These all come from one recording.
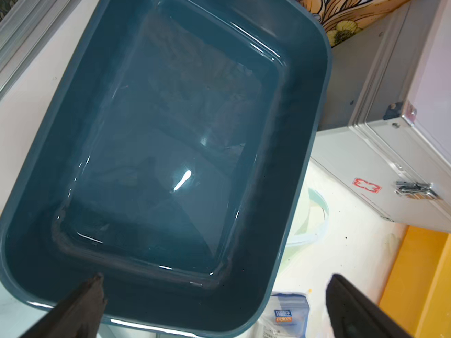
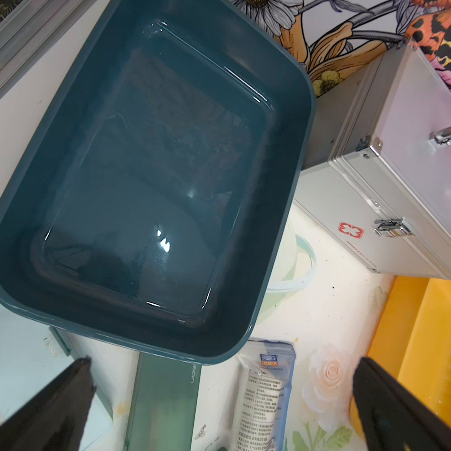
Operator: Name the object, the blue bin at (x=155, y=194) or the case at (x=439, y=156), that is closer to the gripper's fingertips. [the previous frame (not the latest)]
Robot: blue bin
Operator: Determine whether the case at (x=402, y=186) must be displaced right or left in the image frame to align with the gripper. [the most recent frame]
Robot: left
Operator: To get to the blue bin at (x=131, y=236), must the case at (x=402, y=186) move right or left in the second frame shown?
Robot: left
